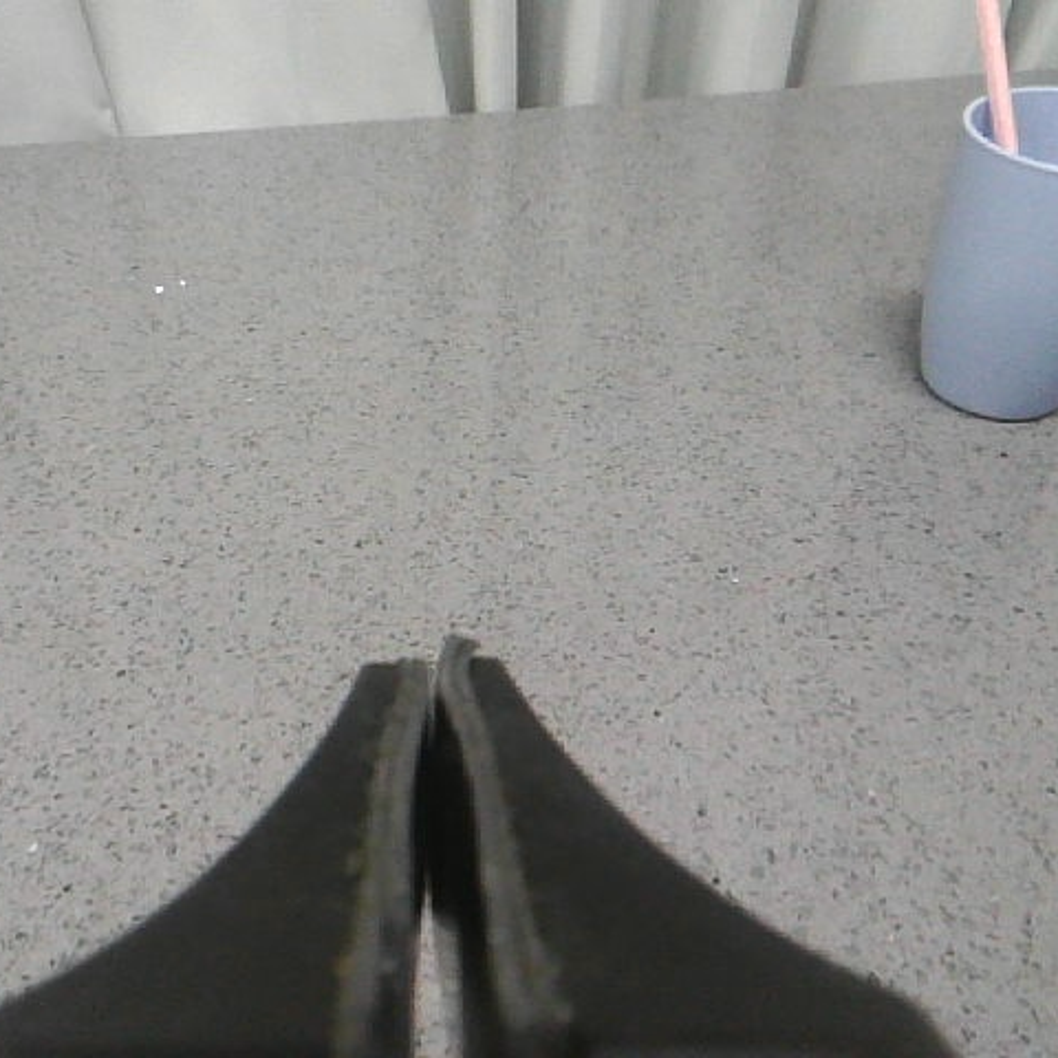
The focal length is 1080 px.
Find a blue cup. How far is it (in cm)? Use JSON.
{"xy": [1028, 296], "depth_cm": 37.7}
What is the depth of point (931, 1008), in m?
0.25
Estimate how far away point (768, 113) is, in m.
0.65
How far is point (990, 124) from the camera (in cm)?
39.4
